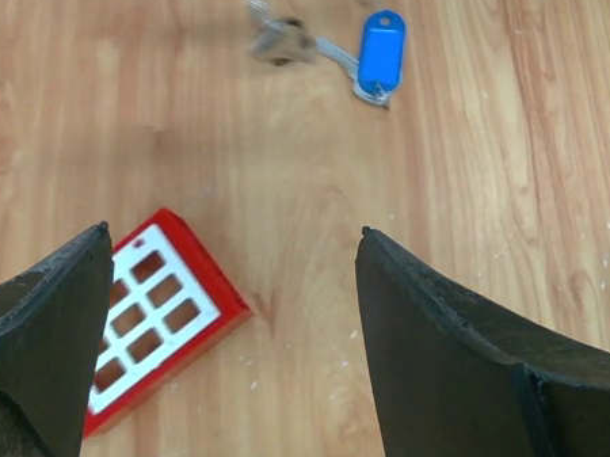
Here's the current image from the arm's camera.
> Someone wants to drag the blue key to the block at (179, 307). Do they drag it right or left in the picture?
Left.
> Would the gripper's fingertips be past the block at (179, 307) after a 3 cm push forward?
No.
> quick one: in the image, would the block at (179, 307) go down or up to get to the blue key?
Up.
